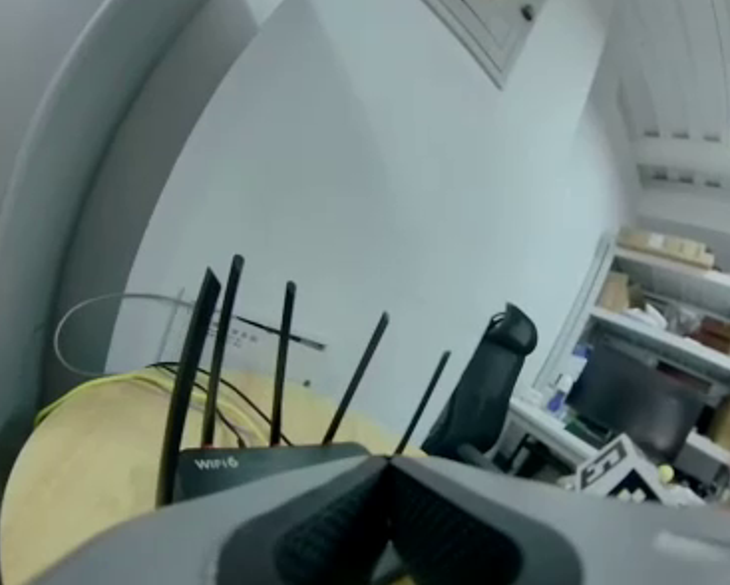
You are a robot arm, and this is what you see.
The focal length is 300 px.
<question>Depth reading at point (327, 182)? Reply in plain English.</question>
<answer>That's 21.4 inches.</answer>
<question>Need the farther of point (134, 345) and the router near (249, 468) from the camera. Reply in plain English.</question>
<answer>Point (134, 345) is deeper.</answer>
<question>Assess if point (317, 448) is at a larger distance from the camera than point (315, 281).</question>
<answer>no</answer>
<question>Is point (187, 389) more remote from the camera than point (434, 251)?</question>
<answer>no</answer>
